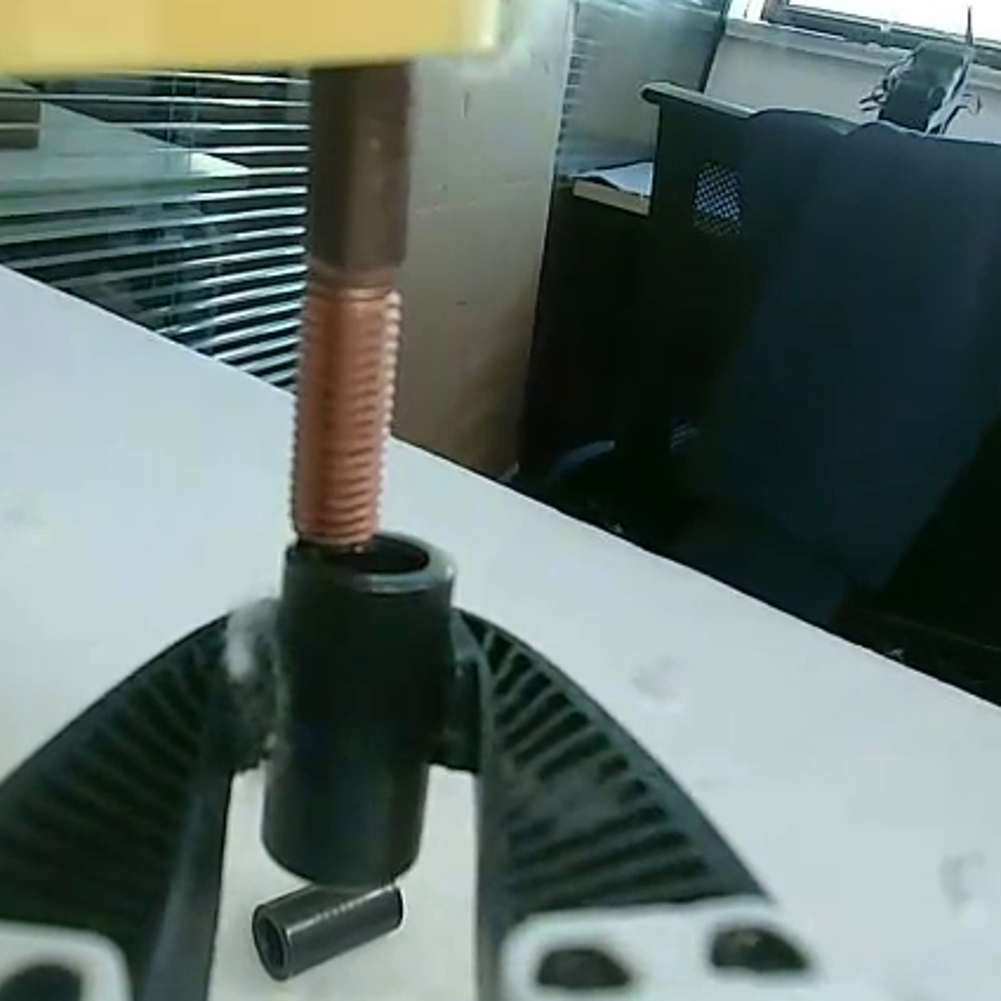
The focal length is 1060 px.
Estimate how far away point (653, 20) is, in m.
2.13
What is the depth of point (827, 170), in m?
0.50
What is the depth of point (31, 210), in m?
1.02
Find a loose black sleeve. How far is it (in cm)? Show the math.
Location: (326, 929)
Edge pixels: (257, 948), (400, 892)
Apparent size = sqrt((400 - 257)^2 + (948 - 892)^2) = 154 px
Real size ≈ 3.9 cm
Distance from the camera = focal length * real size / apparent size = 1060 * 3.9 / 154 = 26.8 cm
